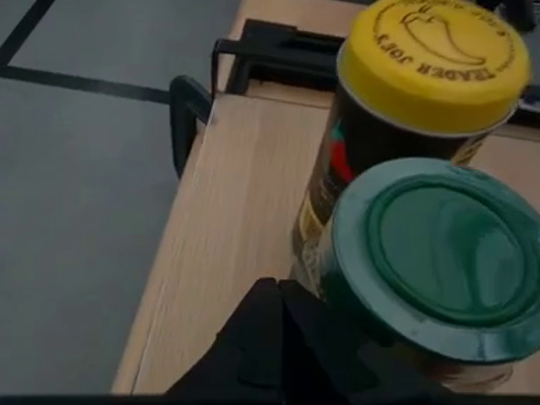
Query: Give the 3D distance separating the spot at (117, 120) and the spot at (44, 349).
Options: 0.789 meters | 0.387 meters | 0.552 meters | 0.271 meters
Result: 0.789 meters
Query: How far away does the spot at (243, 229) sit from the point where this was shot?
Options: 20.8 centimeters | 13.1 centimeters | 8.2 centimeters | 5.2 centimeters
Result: 20.8 centimeters
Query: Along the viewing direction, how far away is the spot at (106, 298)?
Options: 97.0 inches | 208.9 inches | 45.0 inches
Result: 45.0 inches
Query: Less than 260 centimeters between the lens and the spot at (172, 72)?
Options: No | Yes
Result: Yes
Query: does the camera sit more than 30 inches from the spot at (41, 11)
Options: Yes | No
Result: Yes
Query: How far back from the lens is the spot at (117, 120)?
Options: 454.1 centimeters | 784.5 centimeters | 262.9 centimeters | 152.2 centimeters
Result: 152.2 centimeters
